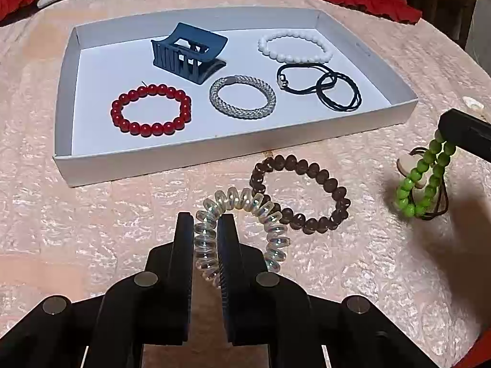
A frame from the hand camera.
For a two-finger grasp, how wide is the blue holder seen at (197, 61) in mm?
80

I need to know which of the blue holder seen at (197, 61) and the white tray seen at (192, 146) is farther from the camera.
blue holder

